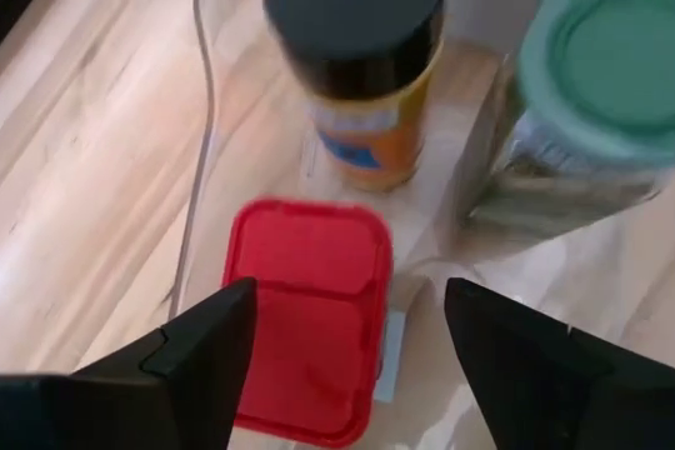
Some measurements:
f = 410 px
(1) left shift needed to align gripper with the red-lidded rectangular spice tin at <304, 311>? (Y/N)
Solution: Y
